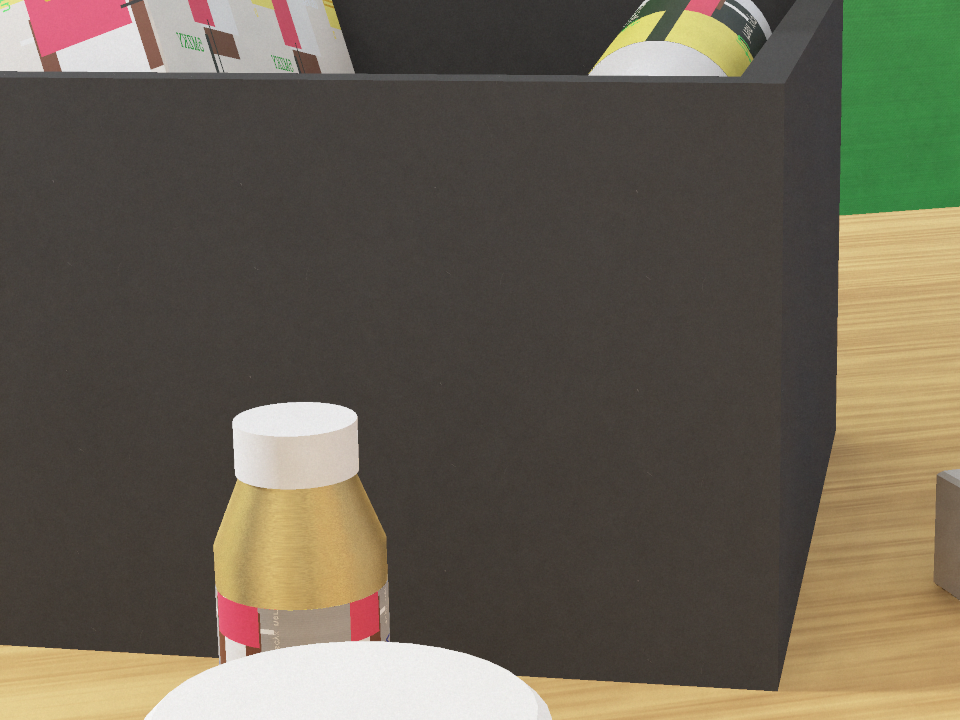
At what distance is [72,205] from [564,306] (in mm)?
142

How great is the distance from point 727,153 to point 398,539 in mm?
145

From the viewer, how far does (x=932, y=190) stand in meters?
4.13

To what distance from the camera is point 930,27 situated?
4.06 m

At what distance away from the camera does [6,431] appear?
2.255ft

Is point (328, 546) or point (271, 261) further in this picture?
point (271, 261)

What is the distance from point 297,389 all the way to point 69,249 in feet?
0.25

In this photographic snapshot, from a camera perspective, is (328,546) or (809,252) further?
(809,252)

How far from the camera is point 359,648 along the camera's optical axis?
0.37 metres

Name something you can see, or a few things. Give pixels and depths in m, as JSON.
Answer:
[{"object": "bottle", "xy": [298, 536], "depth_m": 0.557}]

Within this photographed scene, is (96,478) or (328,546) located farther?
(96,478)

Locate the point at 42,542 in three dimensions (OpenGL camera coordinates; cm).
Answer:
(-12.8, -5.4, -69.4)

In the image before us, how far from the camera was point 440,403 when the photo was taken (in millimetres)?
658

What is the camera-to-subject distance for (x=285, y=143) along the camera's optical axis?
64.8cm

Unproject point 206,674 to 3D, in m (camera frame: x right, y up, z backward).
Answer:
(-0.041, -0.048, -0.359)

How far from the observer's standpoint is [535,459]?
65.6 centimetres

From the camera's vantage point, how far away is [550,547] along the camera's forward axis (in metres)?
0.66

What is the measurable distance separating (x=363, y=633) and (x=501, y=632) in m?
0.11
